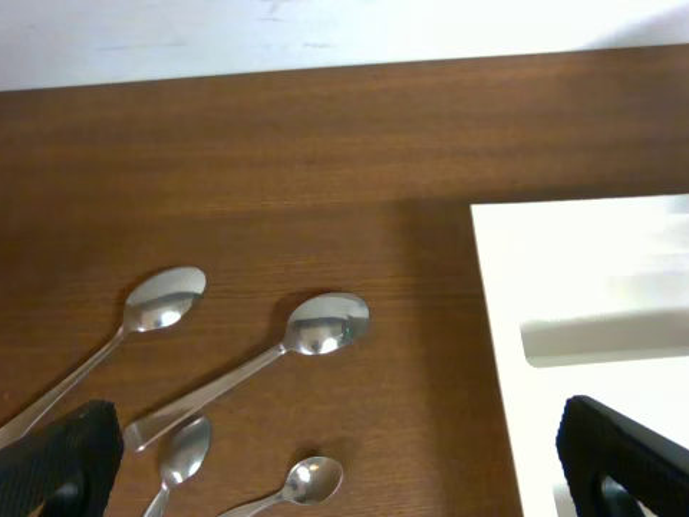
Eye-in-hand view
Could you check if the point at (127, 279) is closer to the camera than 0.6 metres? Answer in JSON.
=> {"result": true}
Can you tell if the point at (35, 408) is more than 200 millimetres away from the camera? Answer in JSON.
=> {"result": true}
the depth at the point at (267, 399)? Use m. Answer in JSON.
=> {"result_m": 0.321}
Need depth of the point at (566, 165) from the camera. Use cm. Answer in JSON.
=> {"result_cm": 39.7}
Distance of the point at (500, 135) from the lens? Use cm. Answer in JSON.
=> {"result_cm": 41.0}
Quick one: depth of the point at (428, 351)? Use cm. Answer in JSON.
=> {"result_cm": 33.5}
